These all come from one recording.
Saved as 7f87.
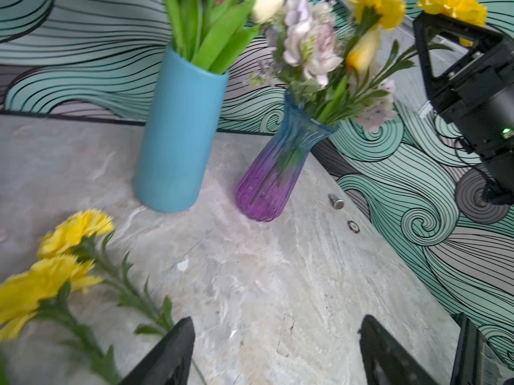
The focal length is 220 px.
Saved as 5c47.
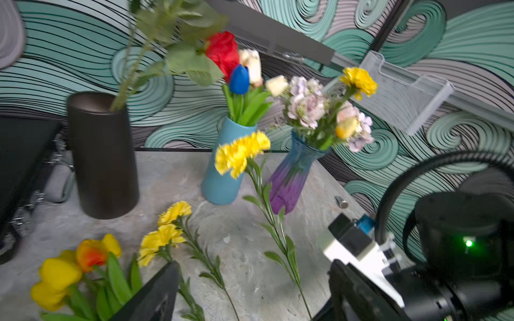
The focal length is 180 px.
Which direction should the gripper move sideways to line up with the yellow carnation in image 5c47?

Right

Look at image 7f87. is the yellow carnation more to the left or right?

Left

